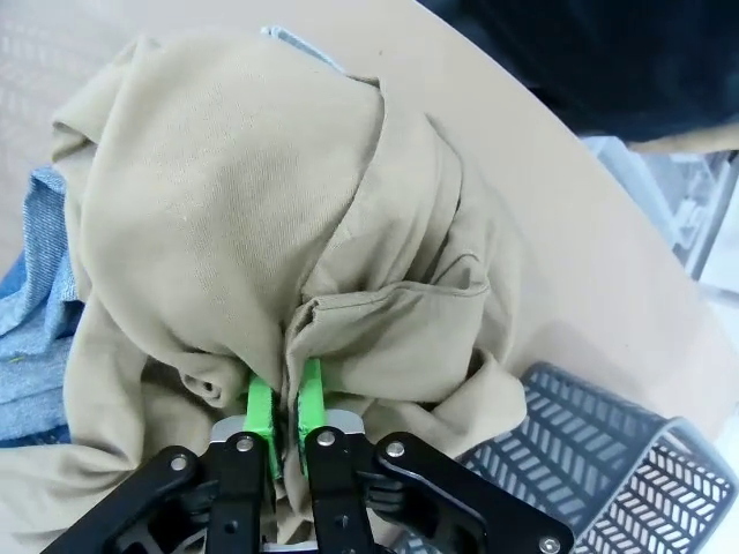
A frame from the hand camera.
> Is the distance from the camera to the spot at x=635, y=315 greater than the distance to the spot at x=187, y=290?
yep
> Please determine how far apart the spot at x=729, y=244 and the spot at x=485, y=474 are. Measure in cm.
189.4
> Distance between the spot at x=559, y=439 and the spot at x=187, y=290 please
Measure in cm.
22.2
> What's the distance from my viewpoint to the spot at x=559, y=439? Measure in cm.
22.3
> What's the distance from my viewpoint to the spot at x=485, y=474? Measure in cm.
25.9
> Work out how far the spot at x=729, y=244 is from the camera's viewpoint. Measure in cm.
135.3
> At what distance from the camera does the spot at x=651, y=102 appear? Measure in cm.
27.8
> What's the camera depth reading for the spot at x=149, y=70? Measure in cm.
8.9
